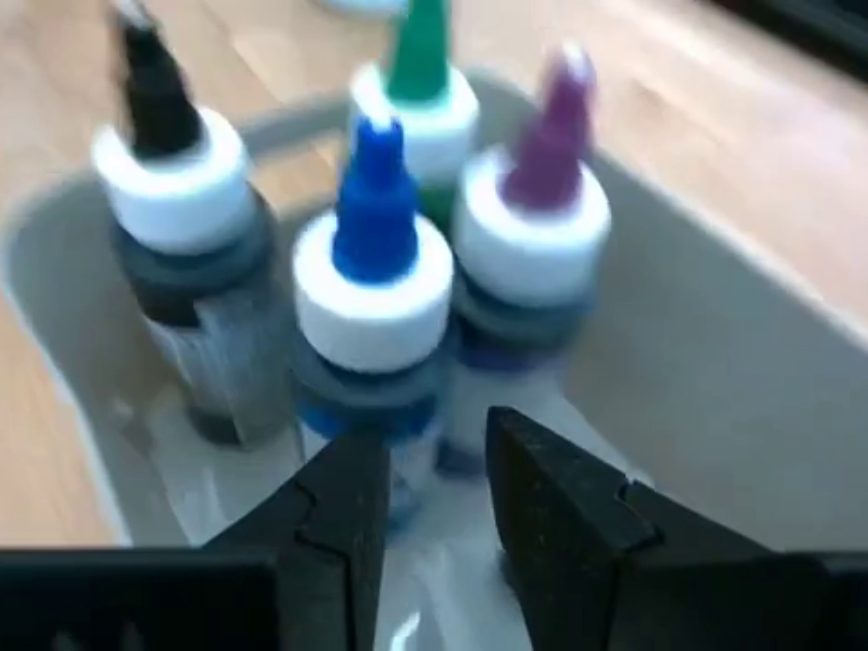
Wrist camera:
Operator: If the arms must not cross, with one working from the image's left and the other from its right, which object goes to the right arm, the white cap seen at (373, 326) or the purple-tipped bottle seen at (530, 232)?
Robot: The purple-tipped bottle
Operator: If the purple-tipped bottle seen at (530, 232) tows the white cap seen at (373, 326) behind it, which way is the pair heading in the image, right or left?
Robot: Right
